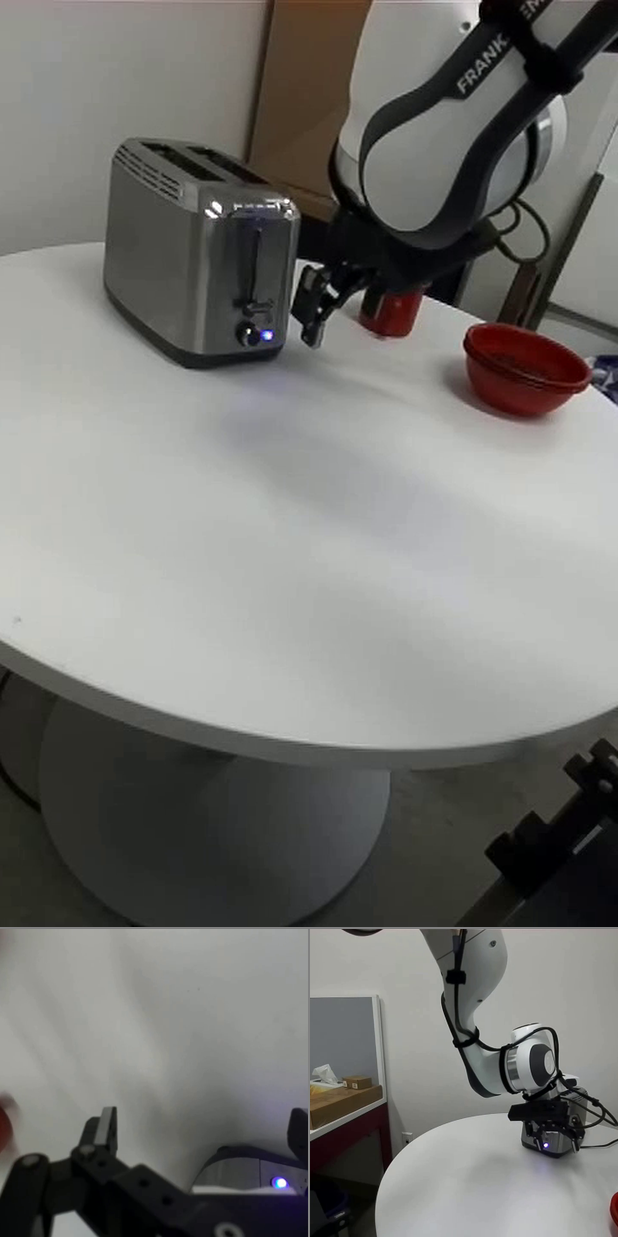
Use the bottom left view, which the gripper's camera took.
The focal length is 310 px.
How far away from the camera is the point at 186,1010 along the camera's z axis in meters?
0.20

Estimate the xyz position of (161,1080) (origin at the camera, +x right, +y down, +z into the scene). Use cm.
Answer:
(0.6, -0.2, 23.3)

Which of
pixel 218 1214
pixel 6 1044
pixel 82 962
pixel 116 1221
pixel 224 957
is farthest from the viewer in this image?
pixel 6 1044

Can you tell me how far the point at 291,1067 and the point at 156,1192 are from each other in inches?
5.97

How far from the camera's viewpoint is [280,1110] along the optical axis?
22.1 centimetres

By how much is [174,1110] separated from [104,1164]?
0.462 ft

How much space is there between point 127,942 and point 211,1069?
0.325 ft

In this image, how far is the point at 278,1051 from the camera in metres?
0.20

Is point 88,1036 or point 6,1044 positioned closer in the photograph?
point 88,1036

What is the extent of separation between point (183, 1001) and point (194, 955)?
28mm

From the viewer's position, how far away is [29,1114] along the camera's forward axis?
28.8 cm

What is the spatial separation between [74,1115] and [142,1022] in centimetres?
11.1

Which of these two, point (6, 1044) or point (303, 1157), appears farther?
point (6, 1044)

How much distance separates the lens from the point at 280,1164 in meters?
0.23

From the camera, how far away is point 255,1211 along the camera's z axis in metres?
0.09

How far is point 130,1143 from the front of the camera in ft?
0.90

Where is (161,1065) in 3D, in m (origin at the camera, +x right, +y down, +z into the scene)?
(0.006, -0.013, 0.226)

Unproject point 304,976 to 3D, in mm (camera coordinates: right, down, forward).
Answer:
(83, -59, 176)

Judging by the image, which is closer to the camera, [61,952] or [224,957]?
[224,957]

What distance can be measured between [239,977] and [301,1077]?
7.7 centimetres

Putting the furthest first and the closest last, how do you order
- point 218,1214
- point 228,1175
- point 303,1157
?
point 228,1175 > point 303,1157 > point 218,1214

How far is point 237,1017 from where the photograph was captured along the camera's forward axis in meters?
0.20

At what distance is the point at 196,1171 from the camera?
0.889 ft
